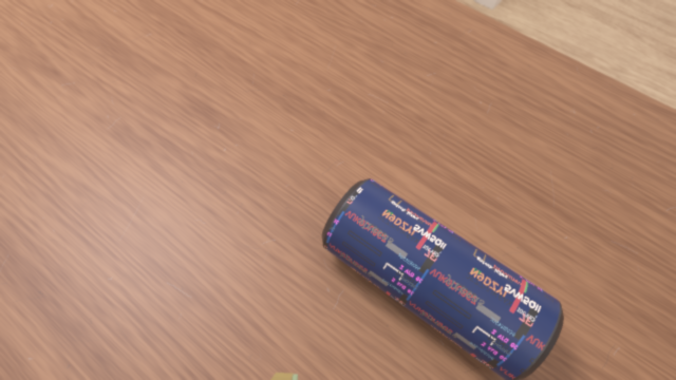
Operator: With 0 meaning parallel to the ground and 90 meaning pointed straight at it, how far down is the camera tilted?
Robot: roughly 58°
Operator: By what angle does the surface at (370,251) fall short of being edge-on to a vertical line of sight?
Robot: roughly 39°
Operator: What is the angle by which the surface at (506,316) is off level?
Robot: roughly 21°
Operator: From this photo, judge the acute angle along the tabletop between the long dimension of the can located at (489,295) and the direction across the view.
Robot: roughly 36°
